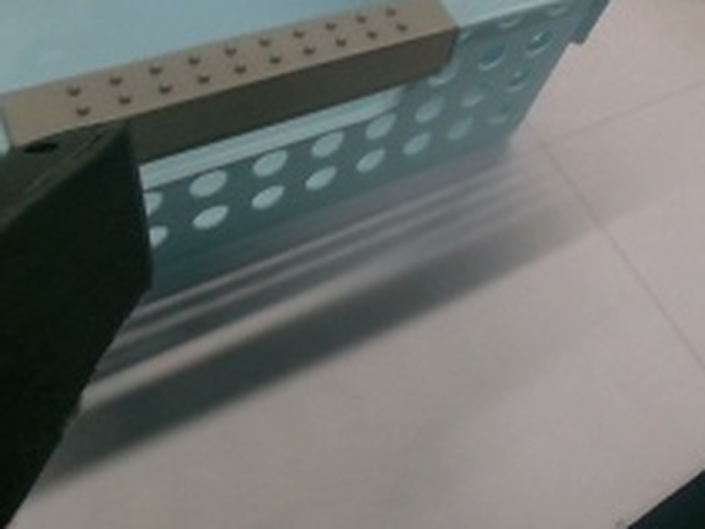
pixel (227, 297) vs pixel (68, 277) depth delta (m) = 0.116
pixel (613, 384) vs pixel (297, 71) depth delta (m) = 0.068
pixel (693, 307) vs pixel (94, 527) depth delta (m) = 0.039
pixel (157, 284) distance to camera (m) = 0.194
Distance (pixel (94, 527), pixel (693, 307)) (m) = 0.168
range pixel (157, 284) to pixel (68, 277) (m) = 0.117
